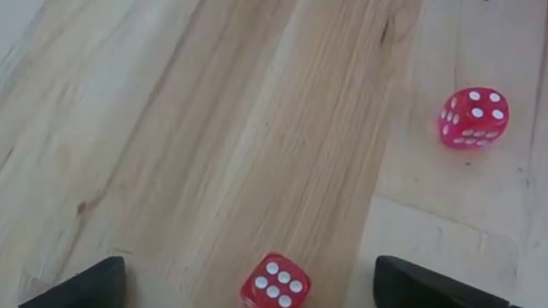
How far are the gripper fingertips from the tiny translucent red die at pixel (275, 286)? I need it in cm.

1.3 cm

